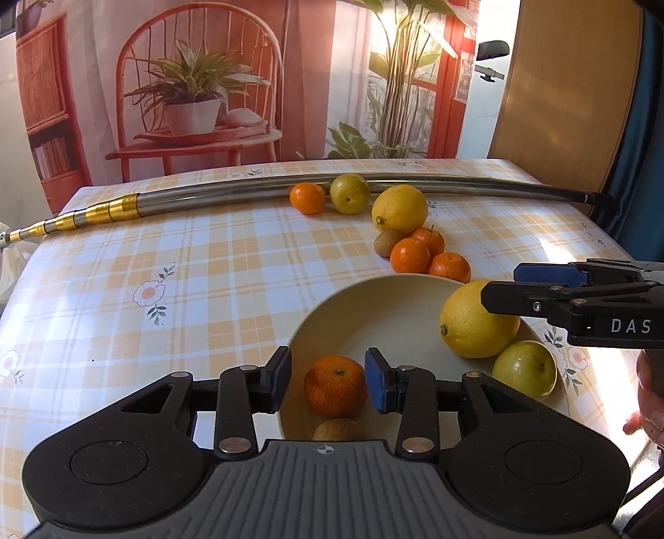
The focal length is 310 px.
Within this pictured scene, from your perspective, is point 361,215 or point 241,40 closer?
point 361,215

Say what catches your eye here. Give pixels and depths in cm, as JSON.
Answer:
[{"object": "green fruit", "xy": [350, 193], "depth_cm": 32.5}, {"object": "big lemon", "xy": [473, 324], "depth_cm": 18.2}, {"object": "small brown fruit", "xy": [338, 429], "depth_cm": 14.6}, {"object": "cream bowl", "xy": [374, 315], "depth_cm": 22.8}, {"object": "yellow-green round fruit", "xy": [525, 369], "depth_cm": 15.8}, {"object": "long metal telescopic pole", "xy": [249, 193], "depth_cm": 34.6}]

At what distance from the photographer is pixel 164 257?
10.93 inches

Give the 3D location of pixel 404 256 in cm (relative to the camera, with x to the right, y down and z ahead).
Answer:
(6.7, -2.1, 26.0)

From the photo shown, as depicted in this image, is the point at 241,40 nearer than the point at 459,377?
No

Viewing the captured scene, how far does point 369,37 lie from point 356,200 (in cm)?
53.7

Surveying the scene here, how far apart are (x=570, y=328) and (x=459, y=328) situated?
3.32 inches

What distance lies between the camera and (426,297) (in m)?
0.236

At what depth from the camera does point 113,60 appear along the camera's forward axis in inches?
17.77

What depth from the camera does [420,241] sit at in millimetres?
268

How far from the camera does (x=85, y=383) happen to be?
169mm

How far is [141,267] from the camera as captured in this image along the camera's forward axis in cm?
26.5

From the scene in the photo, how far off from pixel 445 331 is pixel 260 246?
0.621ft

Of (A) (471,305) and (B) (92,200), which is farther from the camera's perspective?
(B) (92,200)

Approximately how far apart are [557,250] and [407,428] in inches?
15.97

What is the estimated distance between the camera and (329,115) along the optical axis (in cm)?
69.4

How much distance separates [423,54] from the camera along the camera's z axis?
59.3cm

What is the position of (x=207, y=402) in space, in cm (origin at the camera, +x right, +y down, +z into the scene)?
(-3.8, 3.9, 8.8)
